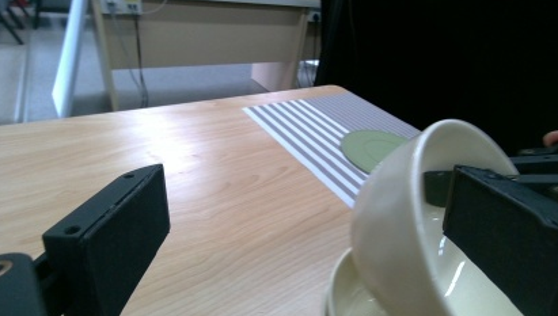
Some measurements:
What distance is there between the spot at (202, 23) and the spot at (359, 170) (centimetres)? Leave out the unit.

141

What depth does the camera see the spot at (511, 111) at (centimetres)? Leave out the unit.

96

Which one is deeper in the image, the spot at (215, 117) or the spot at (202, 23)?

spot at (202, 23)

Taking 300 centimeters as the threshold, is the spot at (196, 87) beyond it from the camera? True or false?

False.

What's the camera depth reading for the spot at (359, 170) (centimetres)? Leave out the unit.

45

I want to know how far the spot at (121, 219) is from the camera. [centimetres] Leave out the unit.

7

